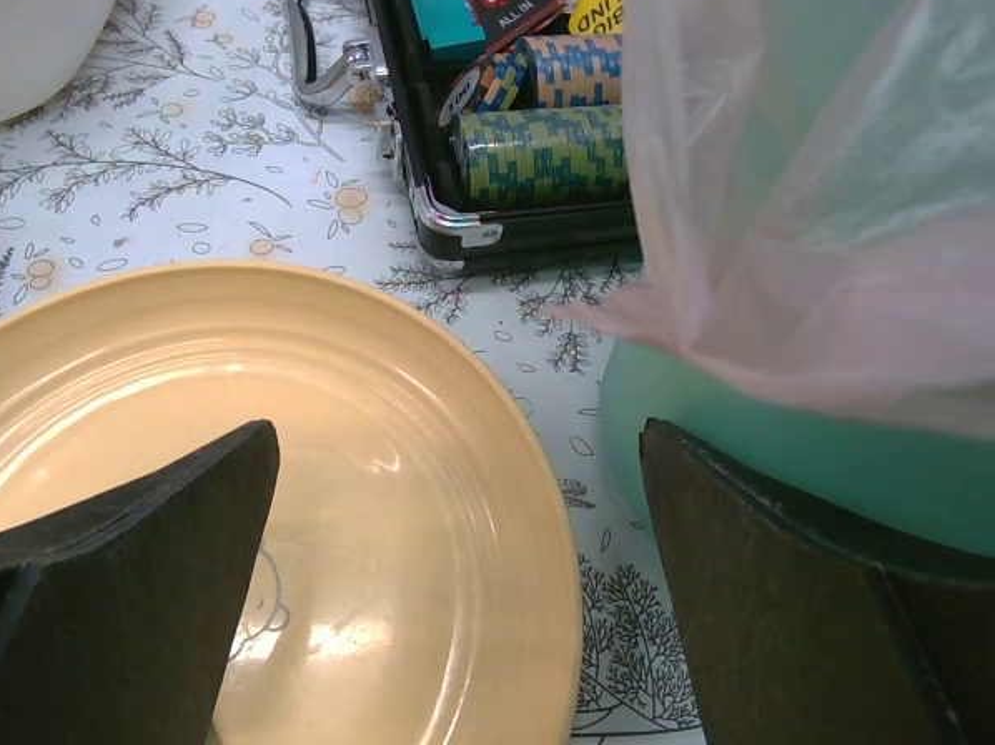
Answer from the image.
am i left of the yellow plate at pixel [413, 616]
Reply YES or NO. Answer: NO
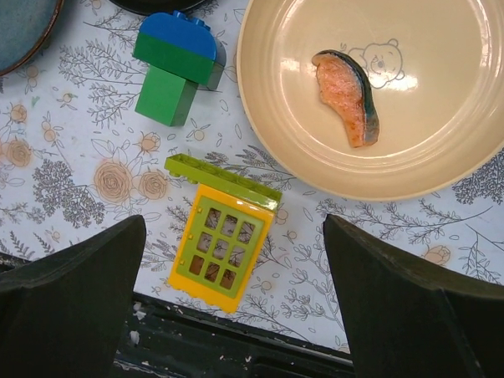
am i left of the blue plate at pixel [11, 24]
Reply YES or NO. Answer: NO
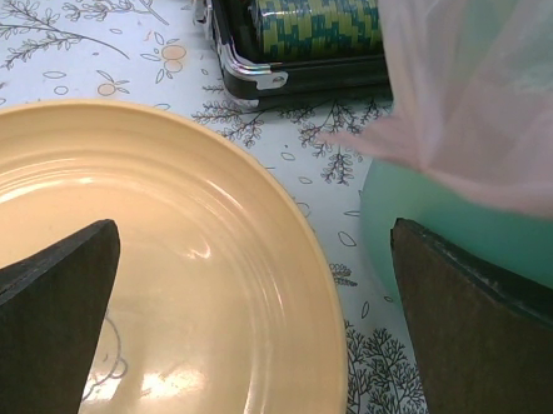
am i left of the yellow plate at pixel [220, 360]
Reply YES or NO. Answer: NO
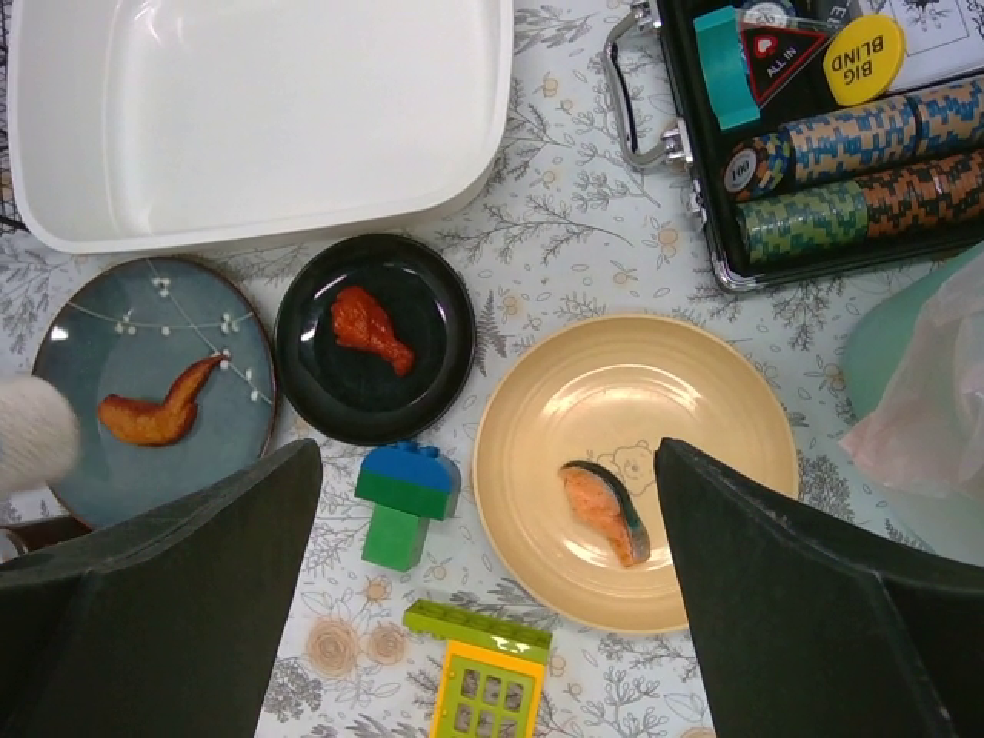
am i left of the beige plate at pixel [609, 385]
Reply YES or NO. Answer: YES
